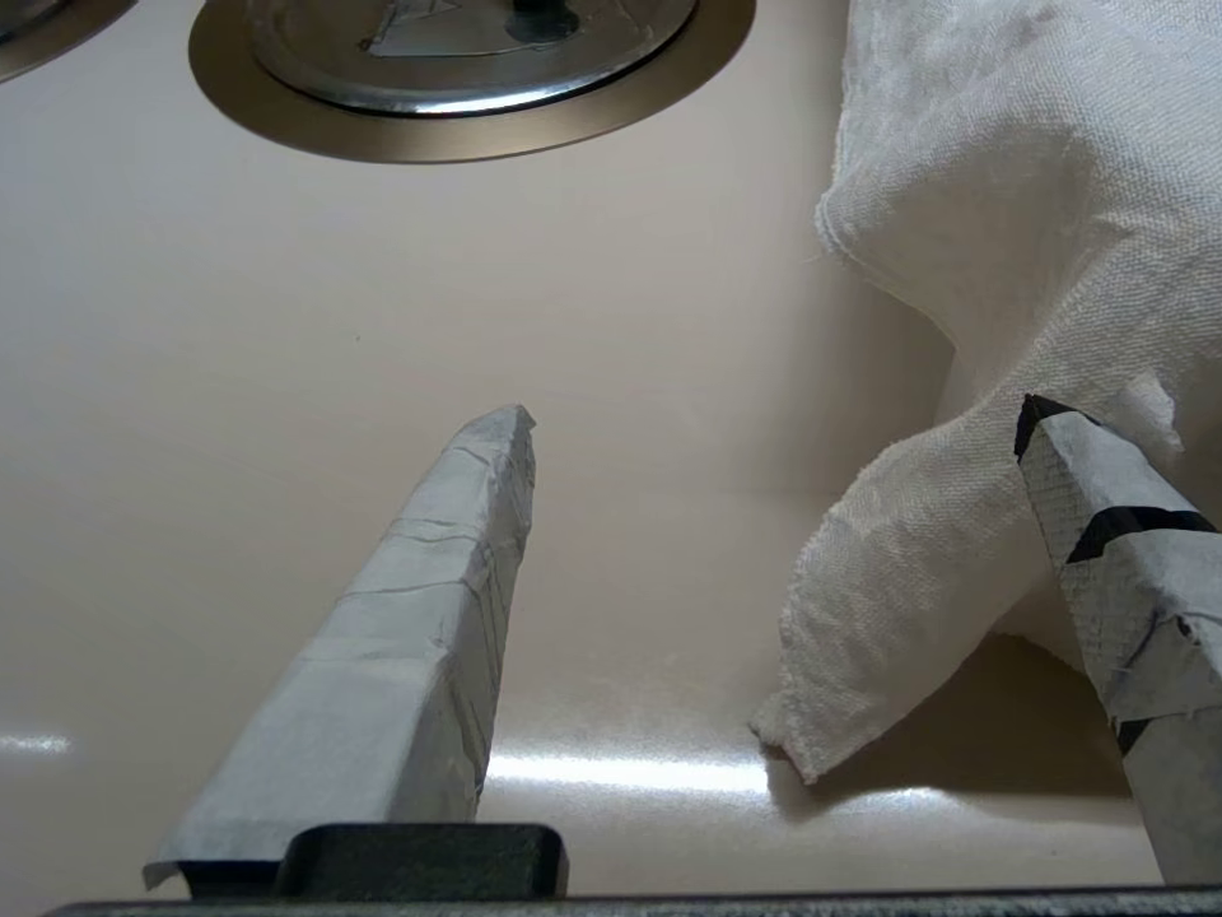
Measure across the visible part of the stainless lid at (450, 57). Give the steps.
Physical size: about 18.1 cm
Opposite edges: (256, 57), (648, 57)
Size in pixels = 648 - 256 = 392 px
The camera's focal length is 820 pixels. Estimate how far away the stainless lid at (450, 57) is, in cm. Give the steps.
Distance from the camera = focal length * physical size / size in pixels = 820 * 18.1 / 392 = 37.9 cm
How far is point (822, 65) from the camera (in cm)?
37.5
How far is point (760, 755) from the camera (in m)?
0.209
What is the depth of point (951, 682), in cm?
22.1
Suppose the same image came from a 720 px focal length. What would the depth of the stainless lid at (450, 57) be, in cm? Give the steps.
Distance from the camera = focal length * physical size / size in pixels = 720 * 18.1 / 392 = 33.2 cm
